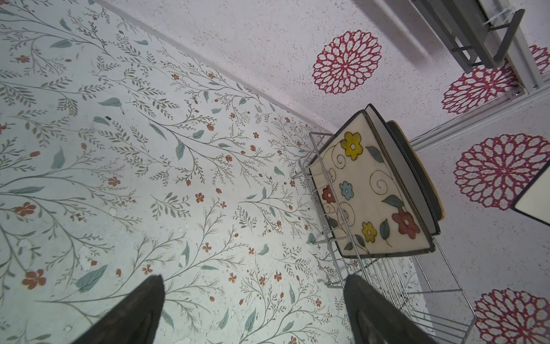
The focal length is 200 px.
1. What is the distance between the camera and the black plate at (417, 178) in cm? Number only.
31.7
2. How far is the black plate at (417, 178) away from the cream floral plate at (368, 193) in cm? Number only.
7.1
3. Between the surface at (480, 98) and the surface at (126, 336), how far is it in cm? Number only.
94.6
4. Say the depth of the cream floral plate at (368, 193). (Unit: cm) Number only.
36.1
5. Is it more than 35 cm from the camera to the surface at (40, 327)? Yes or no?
No.
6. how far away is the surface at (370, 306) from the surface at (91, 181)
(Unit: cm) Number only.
34.0
